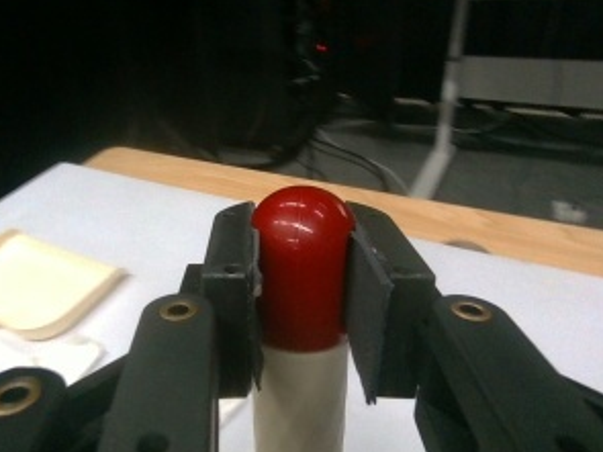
The distance from the camera to the spot at (522, 13) is 145.6 centimeters.
Comparing the spot at (509, 299) with the spot at (121, 154), the nearer to the camera is the spot at (509, 299).
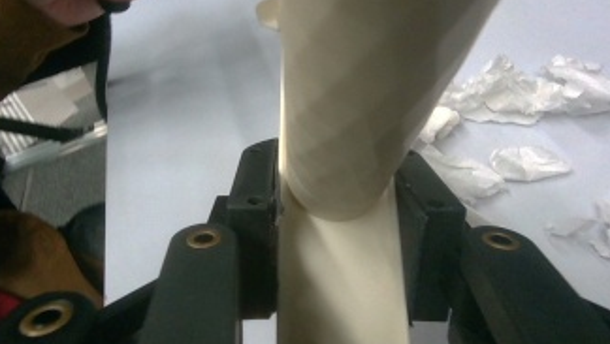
The distance from the camera to the spot at (25, 284) is 33.4 centimeters.
Comparing the spot at (556, 94) with the spot at (198, 38), the nearer to the camera is the spot at (556, 94).
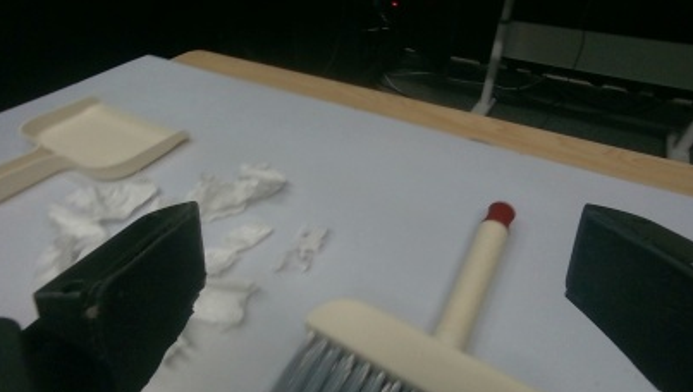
The distance from the camera to the spot at (459, 7) is 158.7 centimeters.
Comparing the spot at (475, 217) with the spot at (515, 66), the nearer to the camera is the spot at (475, 217).
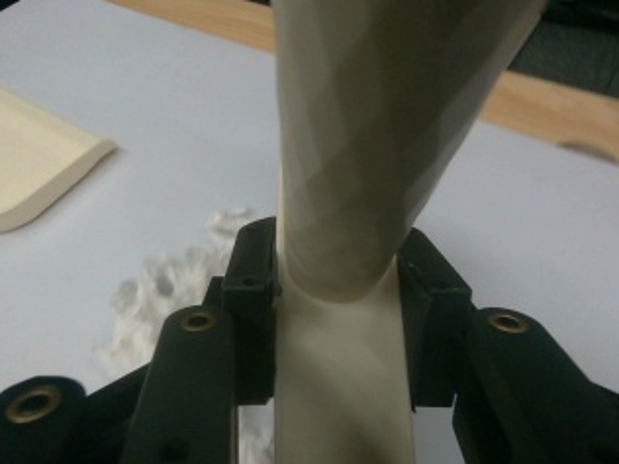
The distance from the camera to the spot at (253, 241) is 9.5 centimeters.
Comparing the spot at (600, 36) with the spot at (300, 433), the nearer to the camera is the spot at (300, 433).
